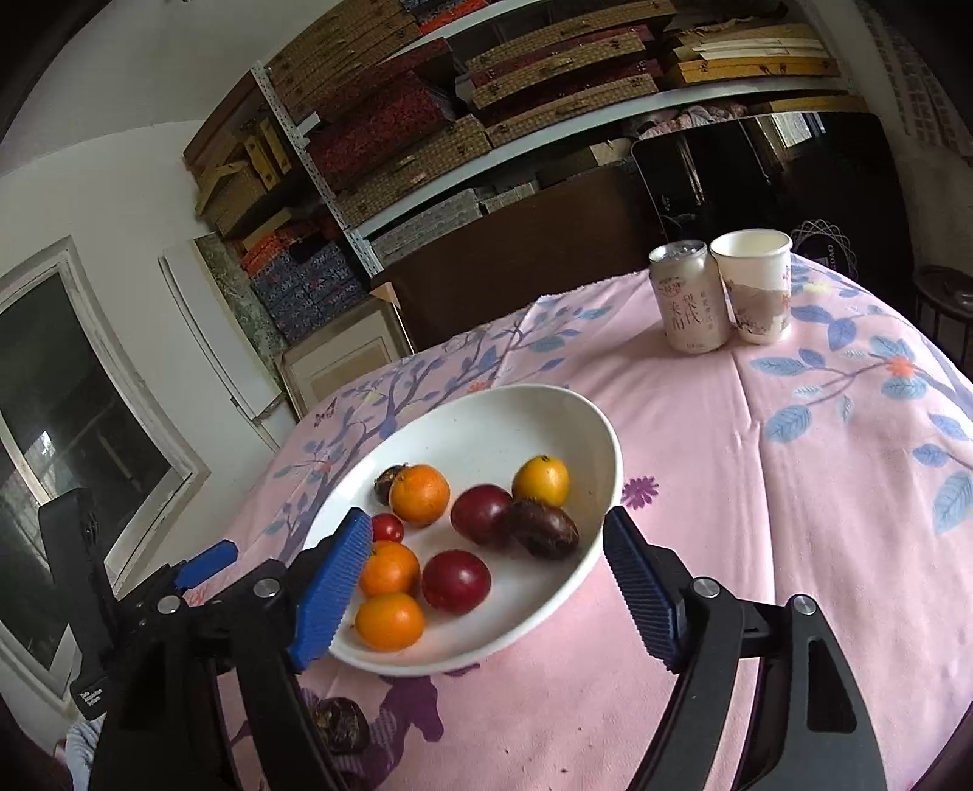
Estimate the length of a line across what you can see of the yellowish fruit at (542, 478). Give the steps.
Actual size ≈ 3.3 cm
Opposite edges: (517, 472), (570, 485)
Apparent size = √((570 - 517)² + (485 - 472)²) = 55 px
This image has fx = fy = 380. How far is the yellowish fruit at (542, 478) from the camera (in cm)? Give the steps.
Distance = focal length × actual size / apparent size = 380 × 3.3 / 55 = 22.8 cm
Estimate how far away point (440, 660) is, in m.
0.154
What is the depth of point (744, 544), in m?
0.152
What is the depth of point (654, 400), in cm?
27.8
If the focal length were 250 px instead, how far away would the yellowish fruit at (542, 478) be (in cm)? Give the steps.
Distance = focal length × actual size / apparent size = 250 × 3.3 / 55 = 15.0 cm
